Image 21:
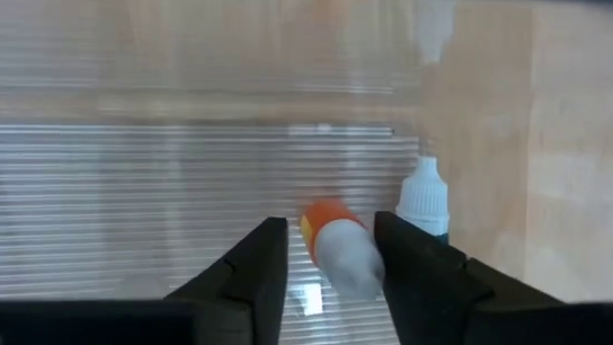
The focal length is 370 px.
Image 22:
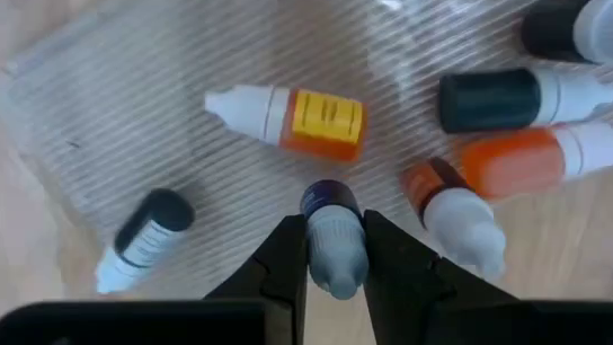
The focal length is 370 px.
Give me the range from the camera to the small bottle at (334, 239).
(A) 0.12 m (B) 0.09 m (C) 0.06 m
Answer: (B) 0.09 m
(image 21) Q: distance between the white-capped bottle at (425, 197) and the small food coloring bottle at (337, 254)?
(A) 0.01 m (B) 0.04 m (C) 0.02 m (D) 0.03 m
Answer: (B) 0.04 m
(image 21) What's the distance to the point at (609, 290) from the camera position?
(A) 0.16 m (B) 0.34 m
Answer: (A) 0.16 m
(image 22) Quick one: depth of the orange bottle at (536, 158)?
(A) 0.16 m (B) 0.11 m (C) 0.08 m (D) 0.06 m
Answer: (B) 0.11 m
